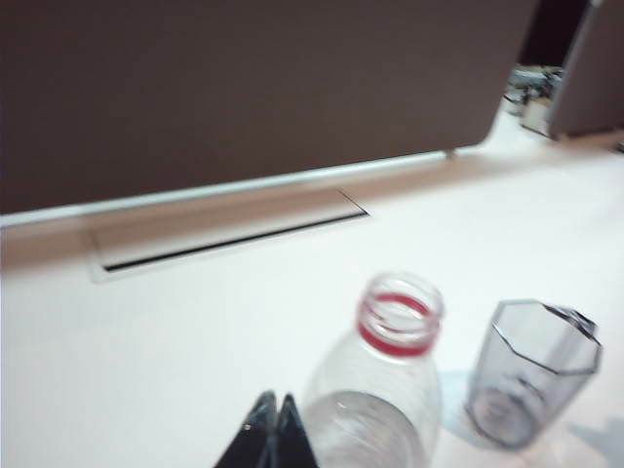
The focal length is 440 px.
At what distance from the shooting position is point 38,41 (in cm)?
44.5

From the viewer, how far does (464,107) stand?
2.755 ft

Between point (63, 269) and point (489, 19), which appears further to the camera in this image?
point (489, 19)

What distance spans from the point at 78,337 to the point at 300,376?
20.9 centimetres

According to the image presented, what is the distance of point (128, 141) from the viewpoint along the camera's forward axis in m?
0.552

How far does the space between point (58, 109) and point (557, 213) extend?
746 mm

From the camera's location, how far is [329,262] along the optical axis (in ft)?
1.826

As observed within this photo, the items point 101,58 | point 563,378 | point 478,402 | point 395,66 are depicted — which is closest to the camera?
point 563,378

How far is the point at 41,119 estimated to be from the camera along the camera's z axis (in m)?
0.488

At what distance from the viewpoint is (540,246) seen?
653mm

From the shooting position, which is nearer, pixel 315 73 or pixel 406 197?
pixel 315 73

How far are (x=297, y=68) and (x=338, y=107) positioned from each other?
10.1 centimetres

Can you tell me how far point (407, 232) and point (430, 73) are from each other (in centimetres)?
29.1

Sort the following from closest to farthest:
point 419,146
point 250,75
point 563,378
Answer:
point 563,378 < point 250,75 < point 419,146

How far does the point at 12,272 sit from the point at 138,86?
0.248 meters

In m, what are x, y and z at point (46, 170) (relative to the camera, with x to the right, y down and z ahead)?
(-0.322, -0.076, 0.523)

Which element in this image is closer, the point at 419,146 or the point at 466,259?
the point at 466,259

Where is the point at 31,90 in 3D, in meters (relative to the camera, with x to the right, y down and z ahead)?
(-0.304, -0.153, 0.467)

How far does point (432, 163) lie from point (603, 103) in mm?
590

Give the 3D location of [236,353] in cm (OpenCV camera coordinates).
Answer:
(-7.9, 11.1, 41.7)

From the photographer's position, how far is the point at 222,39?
0.537m

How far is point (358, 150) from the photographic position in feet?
2.501

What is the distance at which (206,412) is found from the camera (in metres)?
0.361
